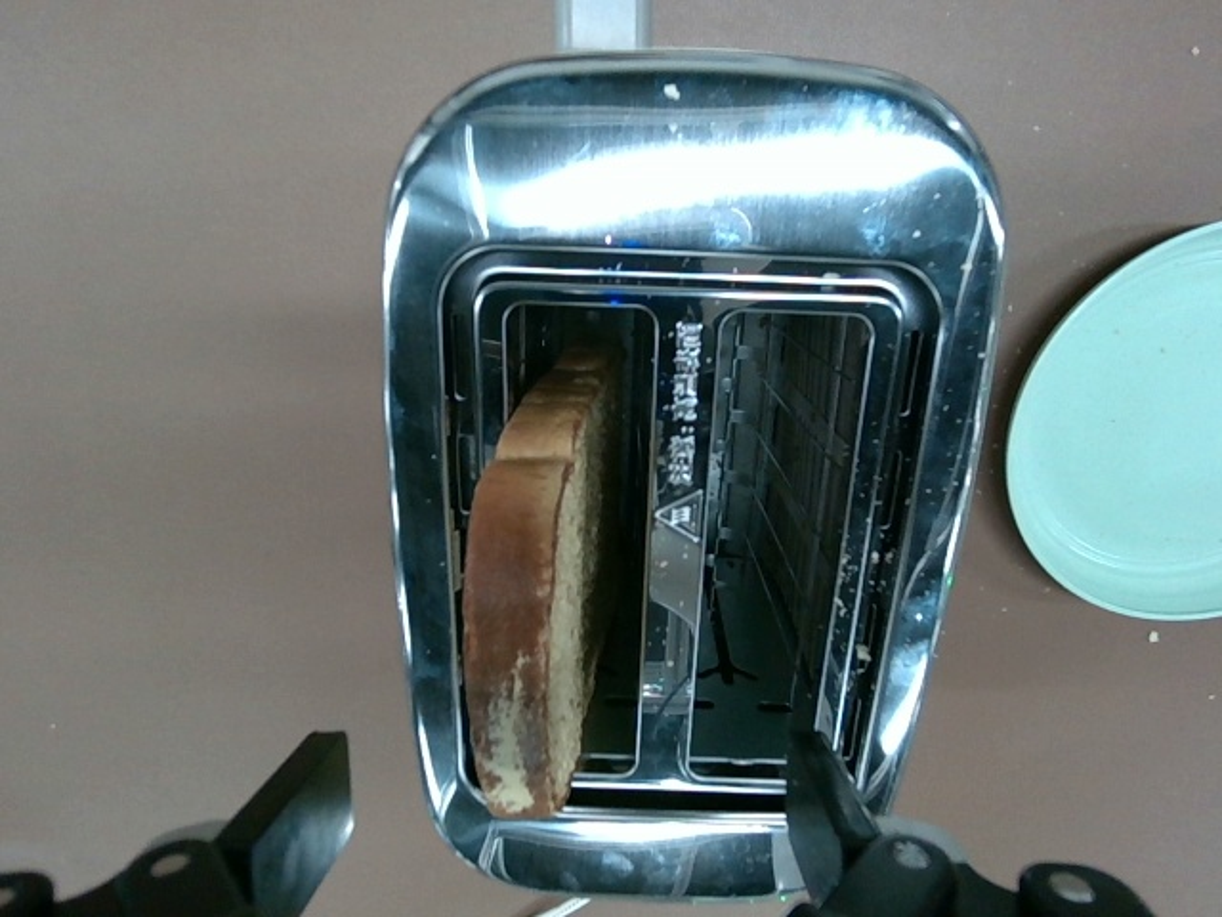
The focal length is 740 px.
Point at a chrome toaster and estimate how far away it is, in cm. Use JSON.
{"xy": [774, 228], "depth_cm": 16.6}
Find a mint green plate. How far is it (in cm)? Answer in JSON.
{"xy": [1114, 459], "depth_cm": 36.8}
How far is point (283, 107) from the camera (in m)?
0.33
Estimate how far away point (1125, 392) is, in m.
0.36
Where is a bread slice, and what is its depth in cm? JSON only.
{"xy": [545, 495], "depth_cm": 15.9}
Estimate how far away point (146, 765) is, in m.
0.45
